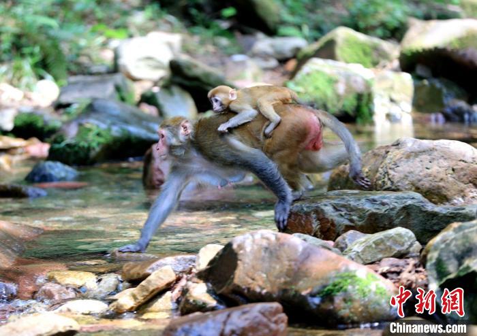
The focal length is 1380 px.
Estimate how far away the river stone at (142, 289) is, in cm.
818.0
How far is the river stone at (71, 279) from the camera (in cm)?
910.9
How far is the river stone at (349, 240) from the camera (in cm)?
900.8
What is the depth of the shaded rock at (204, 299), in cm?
762.9
